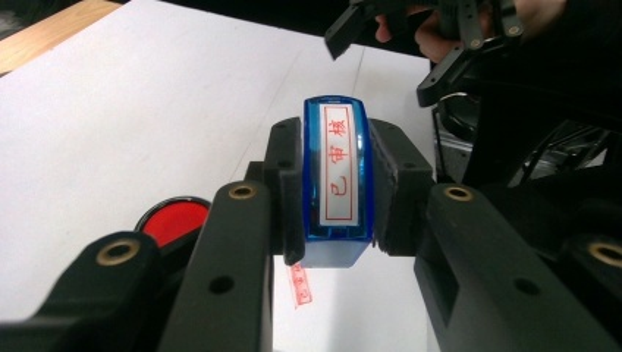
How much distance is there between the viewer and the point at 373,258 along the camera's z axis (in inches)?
10.36

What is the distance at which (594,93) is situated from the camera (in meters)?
0.293

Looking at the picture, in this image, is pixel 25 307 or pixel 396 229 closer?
pixel 396 229

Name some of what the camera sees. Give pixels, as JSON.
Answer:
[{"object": "stamp", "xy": [338, 176]}]

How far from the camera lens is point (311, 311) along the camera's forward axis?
23.0cm

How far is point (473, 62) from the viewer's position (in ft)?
0.705

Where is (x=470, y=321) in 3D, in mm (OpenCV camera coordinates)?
(30, 27, 59)

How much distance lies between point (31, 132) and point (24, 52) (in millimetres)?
177

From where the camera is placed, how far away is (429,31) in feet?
0.912

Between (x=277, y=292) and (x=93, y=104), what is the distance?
0.956 feet

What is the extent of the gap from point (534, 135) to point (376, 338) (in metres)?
0.321

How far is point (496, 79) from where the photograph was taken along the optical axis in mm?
324

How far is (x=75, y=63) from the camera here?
0.389 m

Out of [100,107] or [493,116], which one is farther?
[493,116]

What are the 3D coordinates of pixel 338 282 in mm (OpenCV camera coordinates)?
(21, 82, 246)

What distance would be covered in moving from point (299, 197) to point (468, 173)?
1.486 feet

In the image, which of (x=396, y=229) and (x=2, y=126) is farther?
(x=2, y=126)

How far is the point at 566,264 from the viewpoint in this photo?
0.065m
